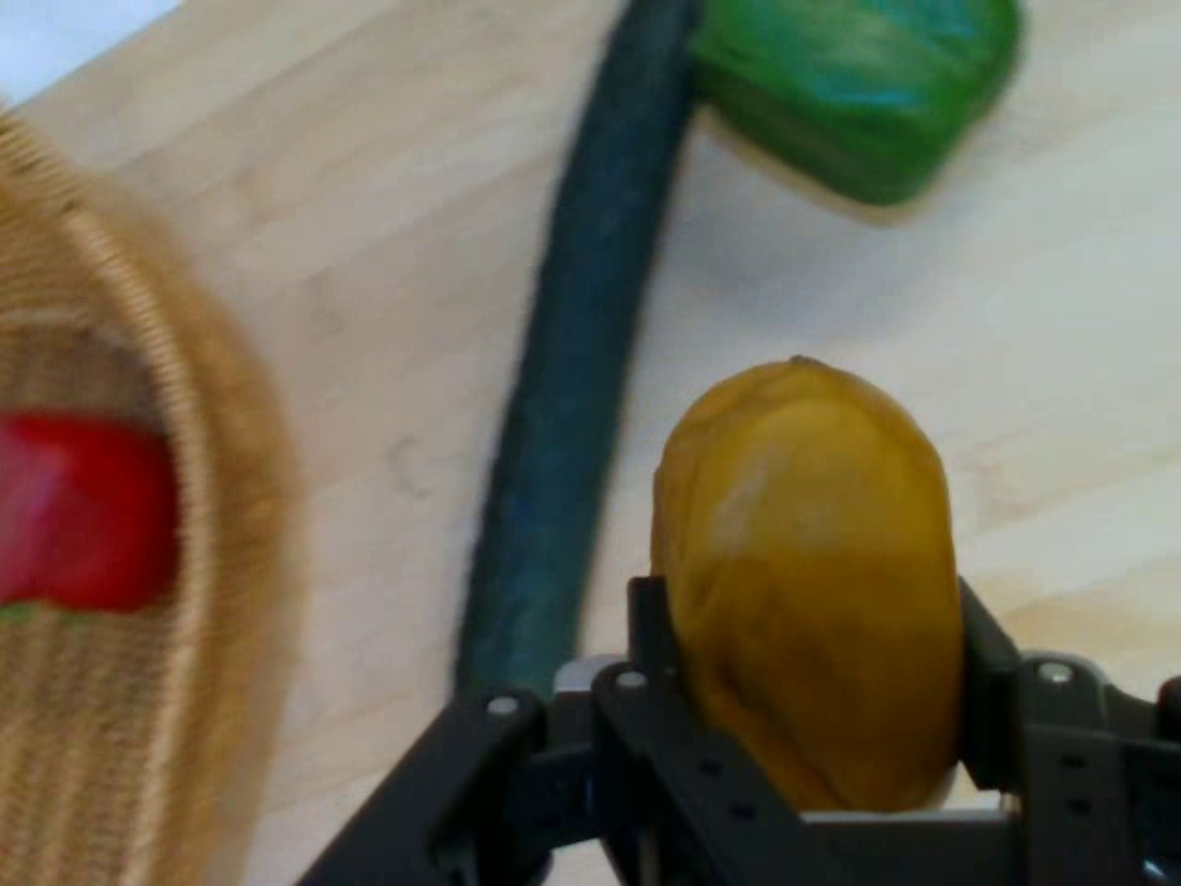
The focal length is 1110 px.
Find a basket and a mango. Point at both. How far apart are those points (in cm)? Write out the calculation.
Basket: pixel (202, 554), depth ≈ 31.2 cm
Mango: pixel (812, 584), depth ≈ 15.0 cm
Difference in the image plane ≈ 13.8 cm
Depth difference = 31.2 − 15.0 = 16.2 cm
Distance = √(difference in the image plane² + depth difference²) = √(13.8² + 16.2²) = 21.3 cm
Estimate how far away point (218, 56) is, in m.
0.41
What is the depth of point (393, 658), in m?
0.38
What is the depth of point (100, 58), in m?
0.43
